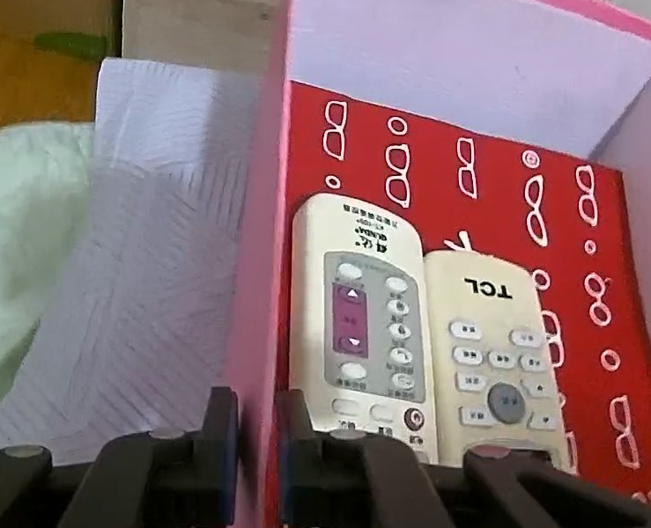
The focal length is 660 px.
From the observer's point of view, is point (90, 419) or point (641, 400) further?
point (641, 400)

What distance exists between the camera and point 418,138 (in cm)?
31.5

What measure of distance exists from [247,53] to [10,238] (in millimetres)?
327

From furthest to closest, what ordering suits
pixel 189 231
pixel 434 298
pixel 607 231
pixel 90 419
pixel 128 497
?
pixel 607 231, pixel 189 231, pixel 434 298, pixel 90 419, pixel 128 497

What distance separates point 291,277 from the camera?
0.785 feet

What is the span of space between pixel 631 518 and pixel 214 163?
0.883 feet

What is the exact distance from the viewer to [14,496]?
73 mm

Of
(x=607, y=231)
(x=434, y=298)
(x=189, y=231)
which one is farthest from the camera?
(x=607, y=231)

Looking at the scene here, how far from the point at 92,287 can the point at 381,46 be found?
0.173 m

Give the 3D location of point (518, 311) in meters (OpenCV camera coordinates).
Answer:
(0.080, 0.020, 0.266)

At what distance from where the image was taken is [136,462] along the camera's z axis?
0.085 m

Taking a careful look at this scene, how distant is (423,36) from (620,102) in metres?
0.121

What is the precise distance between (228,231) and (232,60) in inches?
18.87

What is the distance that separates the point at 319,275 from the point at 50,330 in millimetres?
110

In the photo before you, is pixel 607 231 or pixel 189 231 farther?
pixel 607 231

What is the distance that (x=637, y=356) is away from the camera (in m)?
0.287

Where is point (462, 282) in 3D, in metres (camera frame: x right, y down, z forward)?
(0.055, 0.008, 0.263)

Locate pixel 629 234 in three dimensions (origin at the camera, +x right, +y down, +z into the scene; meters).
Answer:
(0.163, -0.015, 0.327)

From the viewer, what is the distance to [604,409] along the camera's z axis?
0.265 m

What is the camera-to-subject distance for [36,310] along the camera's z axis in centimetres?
59.7

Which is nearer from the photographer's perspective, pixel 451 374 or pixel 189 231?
pixel 451 374

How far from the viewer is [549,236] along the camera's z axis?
31.0cm

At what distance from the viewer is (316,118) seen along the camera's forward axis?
0.297 metres
